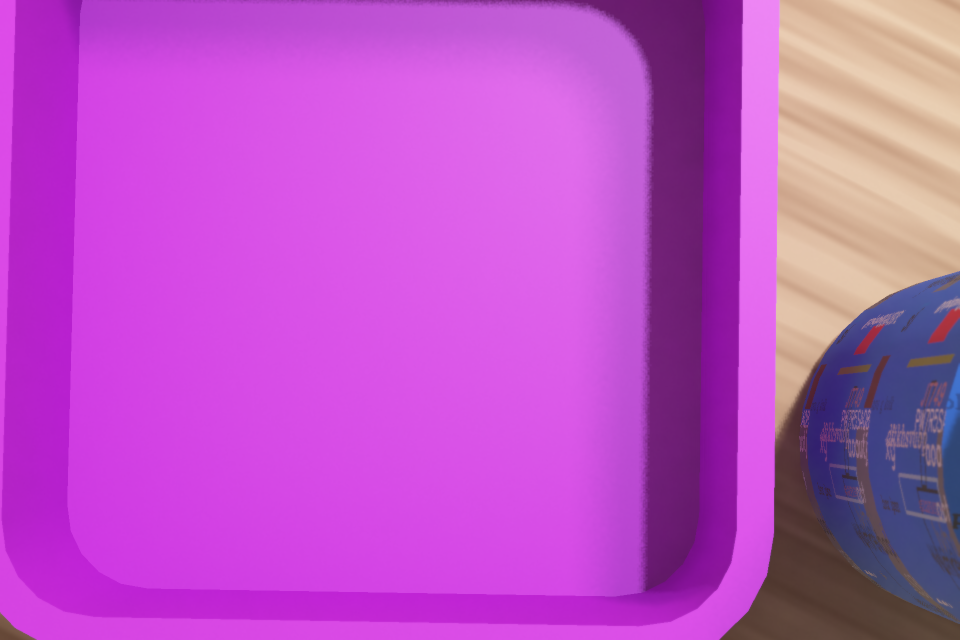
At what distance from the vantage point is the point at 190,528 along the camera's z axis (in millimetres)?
422

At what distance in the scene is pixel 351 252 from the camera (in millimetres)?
425

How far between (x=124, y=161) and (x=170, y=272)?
0.081 ft

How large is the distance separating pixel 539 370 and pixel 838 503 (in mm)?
71

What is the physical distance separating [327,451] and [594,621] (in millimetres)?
79

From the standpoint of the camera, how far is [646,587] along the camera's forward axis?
0.42 m

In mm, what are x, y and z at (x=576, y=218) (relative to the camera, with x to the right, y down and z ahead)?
(20, -21, 425)

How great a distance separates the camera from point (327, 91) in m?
0.43

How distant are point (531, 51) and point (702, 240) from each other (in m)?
0.05

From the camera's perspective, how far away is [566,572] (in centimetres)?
42.2

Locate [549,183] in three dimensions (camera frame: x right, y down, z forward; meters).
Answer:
(0.014, -0.028, 0.426)

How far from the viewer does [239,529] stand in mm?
422

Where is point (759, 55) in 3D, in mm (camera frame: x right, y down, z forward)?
(49, -46, 367)

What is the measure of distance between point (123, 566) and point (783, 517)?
0.13 metres

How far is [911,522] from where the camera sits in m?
0.32

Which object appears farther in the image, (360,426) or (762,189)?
(360,426)

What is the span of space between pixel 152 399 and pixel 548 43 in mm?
108

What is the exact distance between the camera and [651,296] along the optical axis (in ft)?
1.39

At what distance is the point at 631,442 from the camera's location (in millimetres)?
423

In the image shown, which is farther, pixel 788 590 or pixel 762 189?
pixel 788 590
